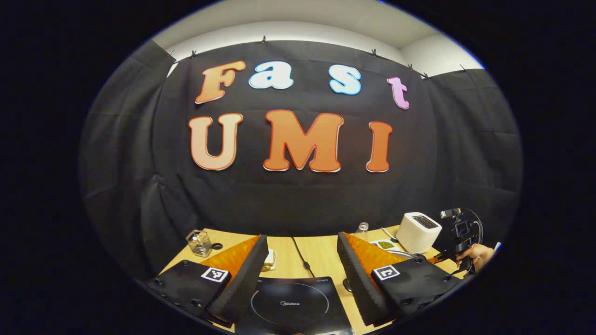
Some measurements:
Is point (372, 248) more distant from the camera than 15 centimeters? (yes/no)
No
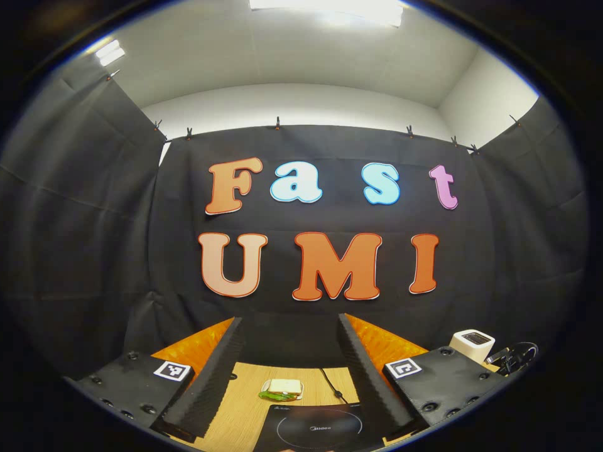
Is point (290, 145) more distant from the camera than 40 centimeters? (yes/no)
Yes
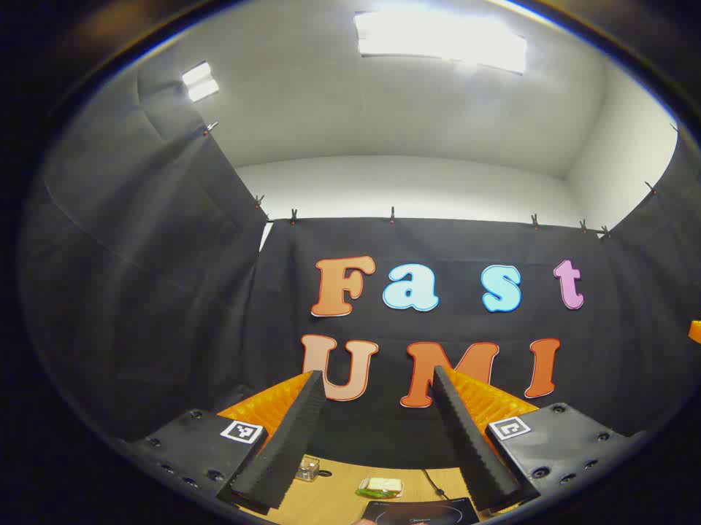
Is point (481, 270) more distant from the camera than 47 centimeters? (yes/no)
Yes
